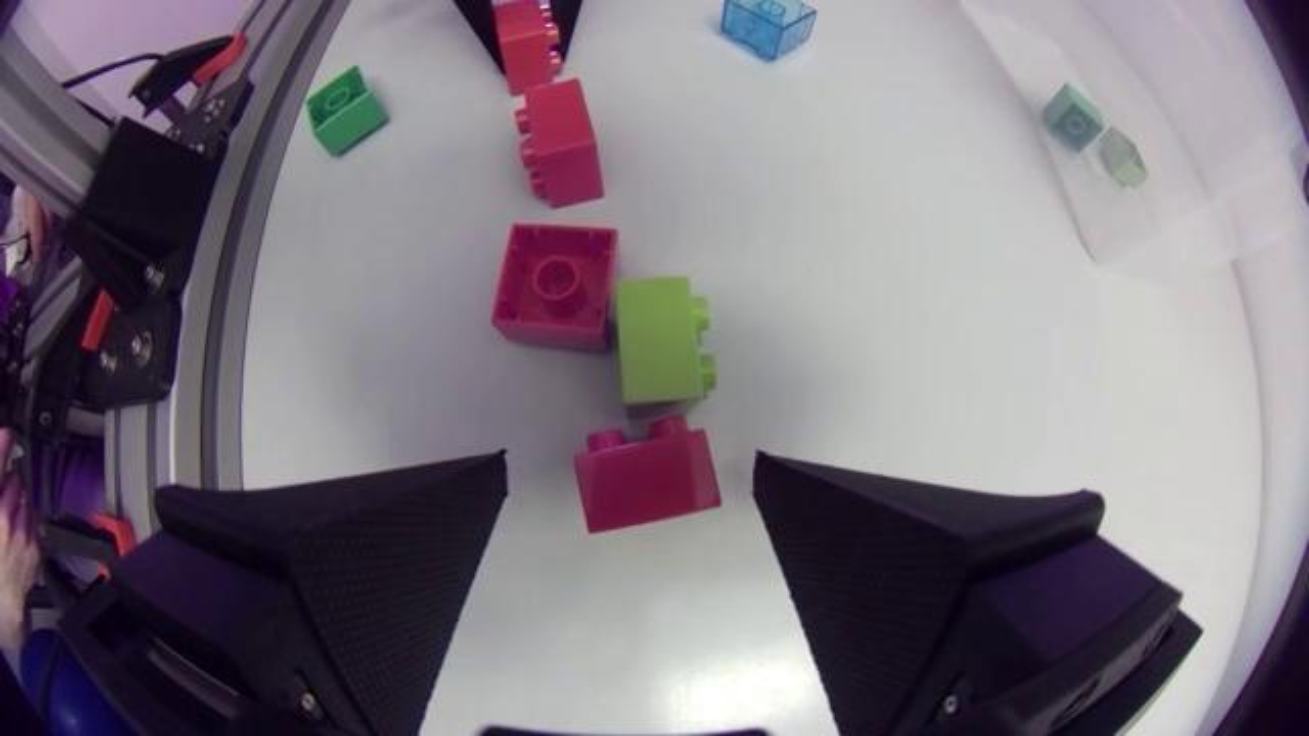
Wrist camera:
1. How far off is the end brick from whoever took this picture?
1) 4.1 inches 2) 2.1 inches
1)
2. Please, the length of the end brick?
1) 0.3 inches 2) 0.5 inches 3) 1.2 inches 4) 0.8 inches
3)
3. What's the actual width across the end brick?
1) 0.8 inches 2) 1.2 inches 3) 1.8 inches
1)
